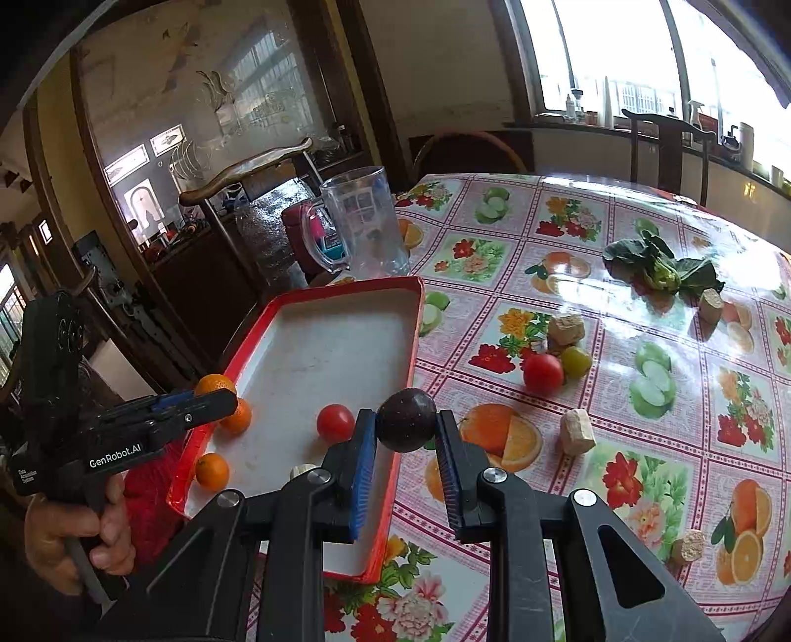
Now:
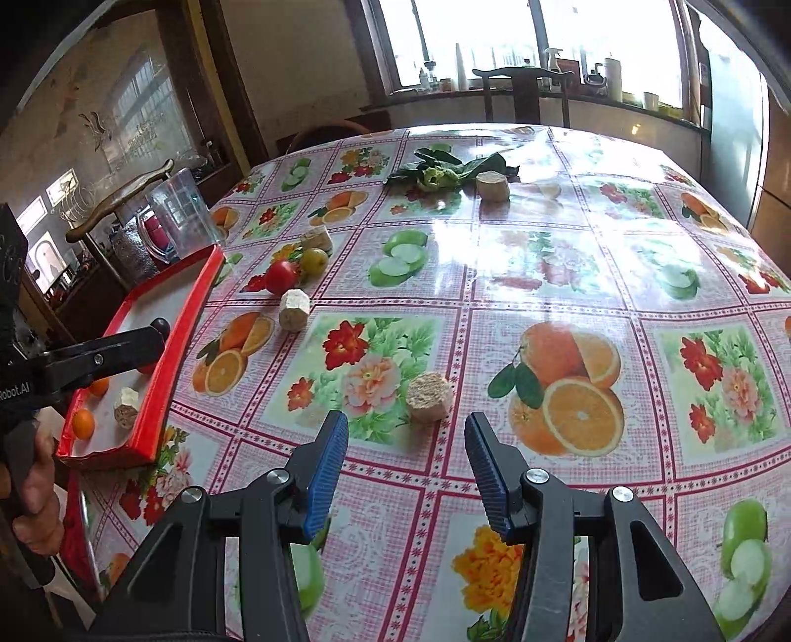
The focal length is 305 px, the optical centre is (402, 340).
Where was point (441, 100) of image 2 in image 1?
[586, 133]
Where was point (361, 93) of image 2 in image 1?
[505, 107]
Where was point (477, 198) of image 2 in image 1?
[695, 313]
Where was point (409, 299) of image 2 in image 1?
[669, 440]
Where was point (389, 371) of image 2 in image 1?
[658, 517]
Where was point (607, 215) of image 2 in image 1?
[779, 358]
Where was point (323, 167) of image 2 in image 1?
[526, 208]
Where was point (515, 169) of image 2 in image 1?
[721, 285]
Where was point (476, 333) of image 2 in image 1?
[711, 486]
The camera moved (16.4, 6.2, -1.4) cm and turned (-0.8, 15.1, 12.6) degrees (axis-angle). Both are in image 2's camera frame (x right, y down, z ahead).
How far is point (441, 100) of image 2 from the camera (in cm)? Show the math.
Same point in image 1: (586, 133)
Lens distortion: too large to triangulate
Depth: about 117.0 cm
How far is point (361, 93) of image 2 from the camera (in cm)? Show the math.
Same point in image 1: (505, 107)
Lens distortion: too large to triangulate
Depth: about 125.1 cm
